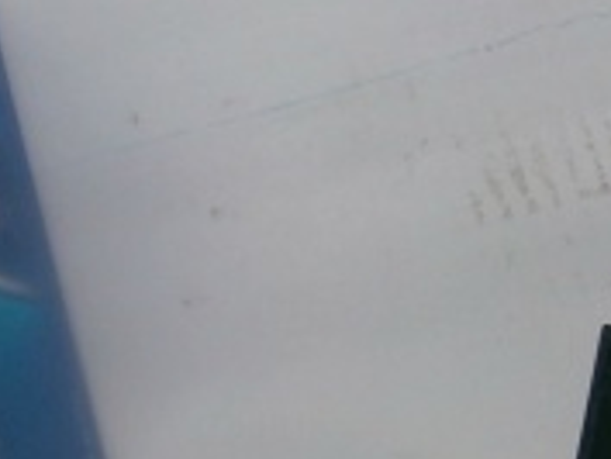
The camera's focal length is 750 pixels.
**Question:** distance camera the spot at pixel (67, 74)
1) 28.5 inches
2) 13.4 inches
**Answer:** 2

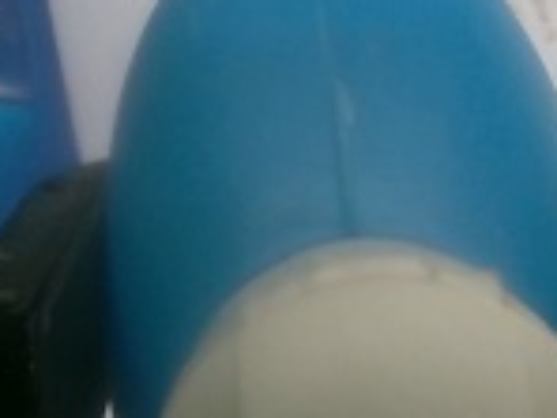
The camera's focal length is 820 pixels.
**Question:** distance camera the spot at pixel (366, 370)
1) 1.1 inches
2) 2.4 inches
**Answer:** 2

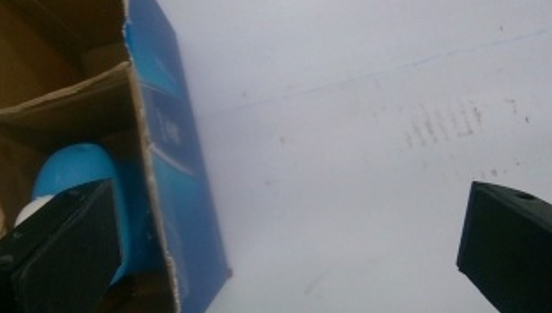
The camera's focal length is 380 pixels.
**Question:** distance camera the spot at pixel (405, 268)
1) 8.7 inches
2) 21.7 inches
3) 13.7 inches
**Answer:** 3

